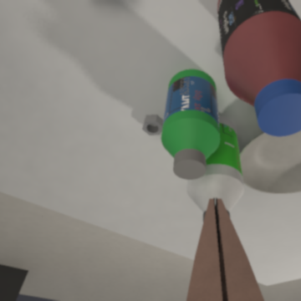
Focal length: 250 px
Say which is nearer to the lens: the bottle seen at (191, 122) or the bowl seen at (296, 159). Return JSON. Answer: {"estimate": "bottle"}
Estimate the camera's range to the nut seen at (150, 128). Measure in centimetres. No need to be exact. Return JSON. Answer: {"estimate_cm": 36}
I'd like the distance from the camera to the spot at pixel (34, 104). Measure in centimetres. No need to be exact. Return JSON. Answer: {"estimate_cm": 36}
How far off is the spot at pixel (284, 94) from whoever took this picture in centimetres? No need to be exact. Return JSON. Answer: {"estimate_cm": 12}
What's the range from the camera to the spot at pixel (133, 235) in centimetres? No need to be exact. Return JSON. Answer: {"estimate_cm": 65}
